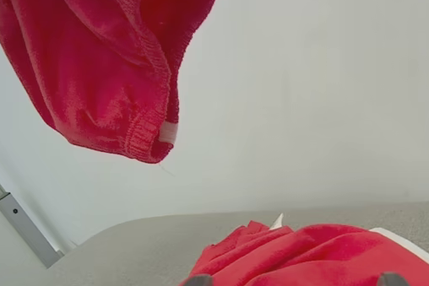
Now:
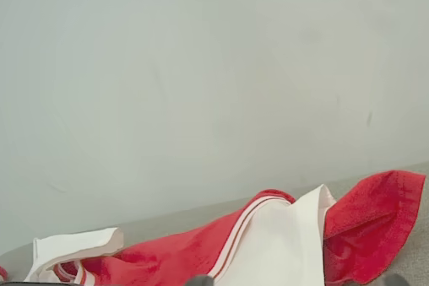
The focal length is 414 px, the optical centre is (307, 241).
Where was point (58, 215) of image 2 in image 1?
[163, 196]
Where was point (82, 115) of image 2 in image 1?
[205, 106]
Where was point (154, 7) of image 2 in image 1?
[295, 13]
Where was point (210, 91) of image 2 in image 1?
[332, 98]
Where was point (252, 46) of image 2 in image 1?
[383, 59]
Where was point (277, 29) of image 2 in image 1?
[412, 45]
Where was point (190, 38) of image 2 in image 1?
[324, 46]
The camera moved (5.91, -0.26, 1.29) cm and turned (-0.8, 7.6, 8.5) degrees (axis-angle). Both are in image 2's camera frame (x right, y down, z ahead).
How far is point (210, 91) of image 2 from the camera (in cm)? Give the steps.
In image 1: (332, 98)
Lens distortion: small
Corrected for the turn = (332, 98) rotated by (0.8, -7.6, -8.5) degrees = (255, 93)
Disparity in x = 255 - 210 = 45 px
Pixels from centre = 255 - 307 = -52 px
Depth = (focal length * move right - pixels from centre * move ahead) / disparity = (414 * 5.91 - (-52) * 1.29) / 45 = (2446.74 - (-67.08)) / 45 = 2513.82 / 45 = 55.9 cm
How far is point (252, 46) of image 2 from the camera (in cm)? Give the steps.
In image 1: (383, 59)
Lens distortion: small
Corrected for the turn = (383, 59) rotated by (0.8, -7.6, -8.5) degrees = (300, 49)
Disparity in x = 300 - 252 = 48 px
Pixels from centre = 300 - 307 = -7 px
Depth = (focal length * move right - pixels from centre * move ahead) / disparity = (414 * 5.91 - (-7) * 1.29) / 48 = (2446.74 - (-9.03)) / 48 = 2455.77 / 48 = 51.2 cm
